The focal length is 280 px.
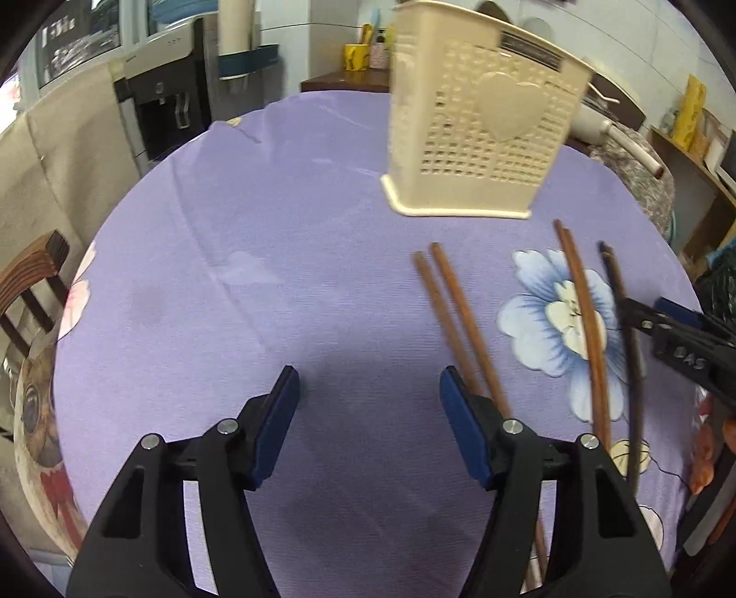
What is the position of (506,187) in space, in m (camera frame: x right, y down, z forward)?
(0.109, -0.087, 0.193)

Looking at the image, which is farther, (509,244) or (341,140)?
(341,140)

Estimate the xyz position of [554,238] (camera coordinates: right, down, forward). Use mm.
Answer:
(163, -53, 206)

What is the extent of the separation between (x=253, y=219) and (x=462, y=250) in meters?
0.150

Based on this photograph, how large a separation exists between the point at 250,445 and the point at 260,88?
0.940 meters

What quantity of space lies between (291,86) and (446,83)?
2.536 feet

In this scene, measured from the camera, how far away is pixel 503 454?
0.062m

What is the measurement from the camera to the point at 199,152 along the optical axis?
265 mm

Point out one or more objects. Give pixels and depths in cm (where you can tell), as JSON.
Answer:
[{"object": "wooden chair", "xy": [31, 264]}, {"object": "purple tablecloth", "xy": [276, 285], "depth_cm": 15.5}, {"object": "cream perforated utensil holder", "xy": [479, 124], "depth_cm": 14.6}]

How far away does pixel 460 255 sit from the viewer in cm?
18.0

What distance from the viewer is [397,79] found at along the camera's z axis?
14.9 cm

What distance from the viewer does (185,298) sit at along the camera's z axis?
0.474 feet

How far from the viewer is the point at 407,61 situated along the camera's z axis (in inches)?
4.87

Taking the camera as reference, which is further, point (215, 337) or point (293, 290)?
point (293, 290)

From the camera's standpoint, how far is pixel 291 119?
1.049 ft

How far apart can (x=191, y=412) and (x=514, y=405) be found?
0.156 meters

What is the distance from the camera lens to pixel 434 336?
0.142 metres
